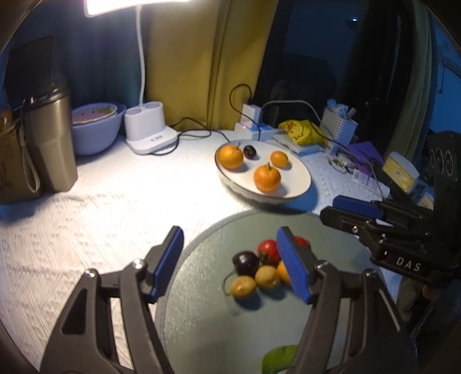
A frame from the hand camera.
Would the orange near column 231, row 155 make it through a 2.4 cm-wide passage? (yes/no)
no
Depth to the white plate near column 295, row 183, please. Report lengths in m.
around 0.31 m
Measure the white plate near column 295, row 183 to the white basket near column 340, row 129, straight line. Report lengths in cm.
around 31 cm
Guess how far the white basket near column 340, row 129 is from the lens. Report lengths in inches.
around 18 in
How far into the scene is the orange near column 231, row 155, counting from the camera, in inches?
around 11 in
